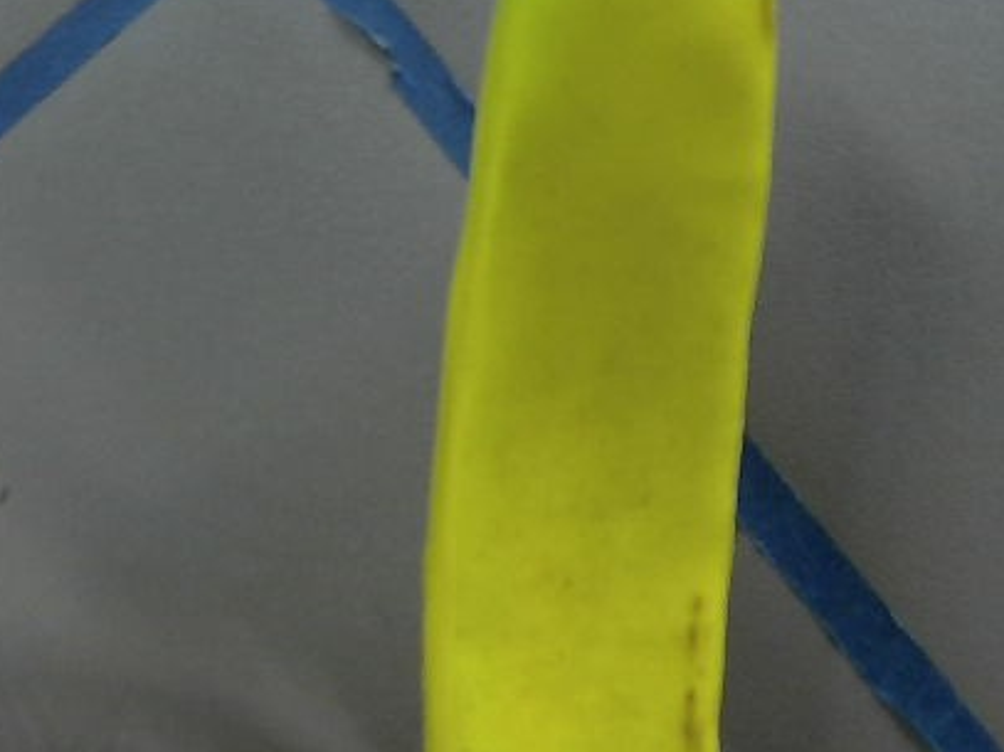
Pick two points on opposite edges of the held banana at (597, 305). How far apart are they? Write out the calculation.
Real size ≈ 3.4 cm
Endpoints: (453, 294), (751, 318)
Apparent size = √((751 − 453)² + (318 − 294)²) = 299 px
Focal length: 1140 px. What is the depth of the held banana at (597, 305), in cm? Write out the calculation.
Distance = focal length × real size / apparent size = 1140 × 3.4 / 299 = 13.0 cm
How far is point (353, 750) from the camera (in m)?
0.200
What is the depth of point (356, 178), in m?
0.209
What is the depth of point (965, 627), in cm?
18.3
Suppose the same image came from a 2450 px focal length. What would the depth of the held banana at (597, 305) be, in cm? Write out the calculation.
Distance = focal length × real size / apparent size = 2450 × 3.4 / 299 = 27.9 cm
